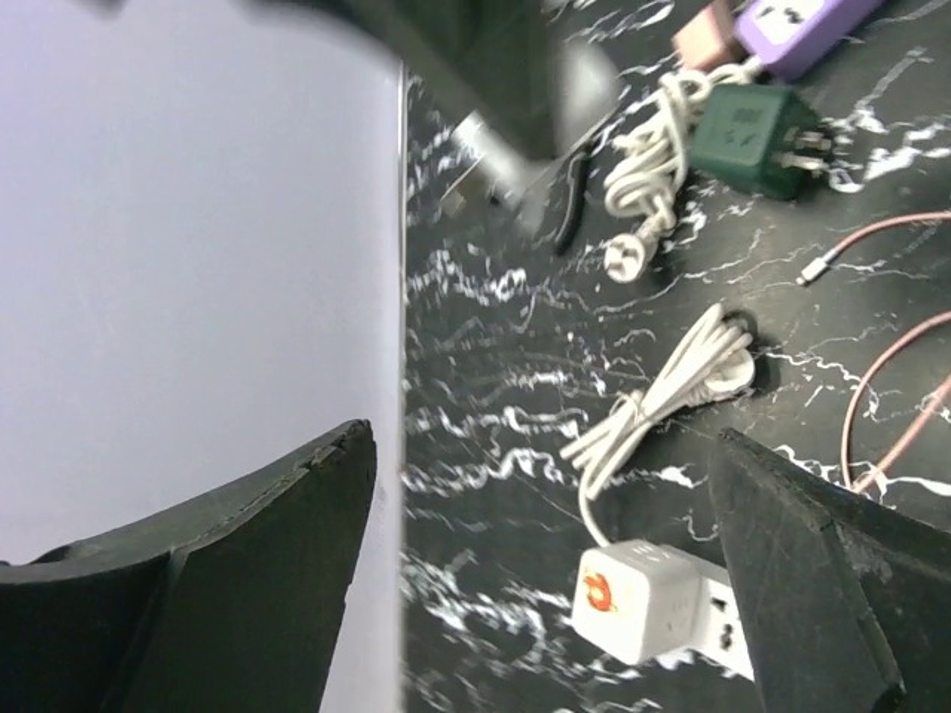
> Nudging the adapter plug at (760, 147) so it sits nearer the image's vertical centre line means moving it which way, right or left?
left
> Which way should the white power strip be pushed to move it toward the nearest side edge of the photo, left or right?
right
